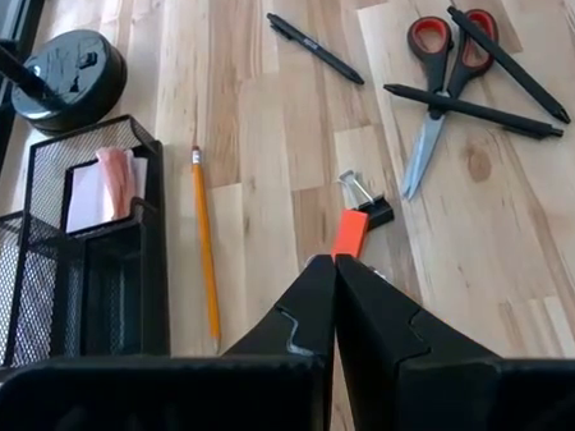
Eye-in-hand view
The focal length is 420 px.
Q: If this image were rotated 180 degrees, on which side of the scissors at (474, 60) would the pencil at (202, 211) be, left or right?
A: right
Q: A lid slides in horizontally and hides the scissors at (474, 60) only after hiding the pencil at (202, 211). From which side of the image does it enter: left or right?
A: left
